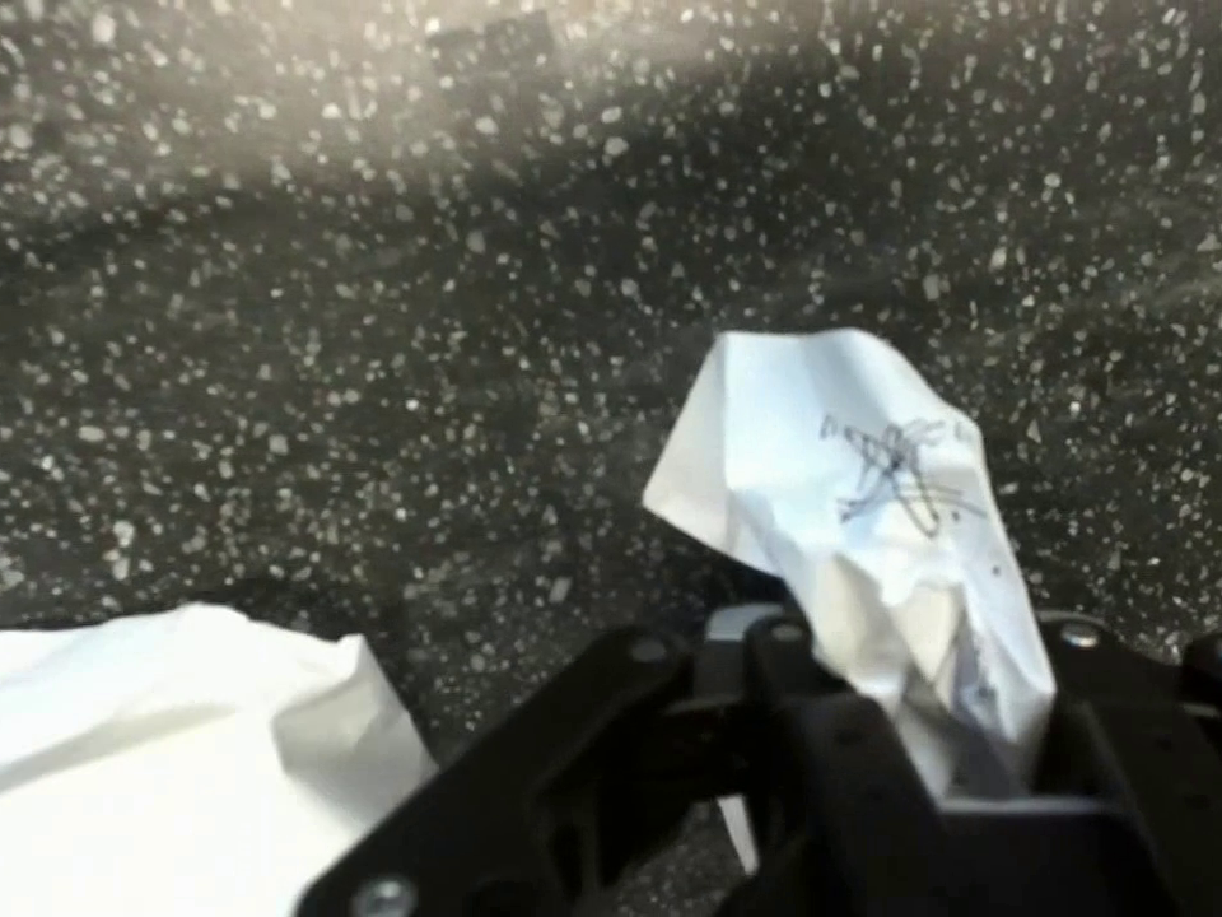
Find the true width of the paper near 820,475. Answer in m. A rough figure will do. about 0.04m
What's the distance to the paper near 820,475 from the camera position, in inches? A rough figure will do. about 5in
